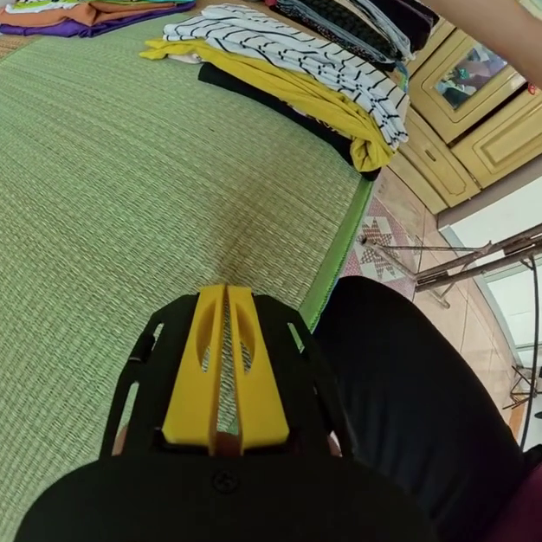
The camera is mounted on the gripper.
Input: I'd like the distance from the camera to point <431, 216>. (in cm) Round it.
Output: 235
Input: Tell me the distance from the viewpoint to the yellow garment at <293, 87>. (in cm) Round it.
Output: 40
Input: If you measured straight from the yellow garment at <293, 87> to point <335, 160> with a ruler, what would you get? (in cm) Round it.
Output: 16
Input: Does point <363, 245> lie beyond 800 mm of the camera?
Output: yes
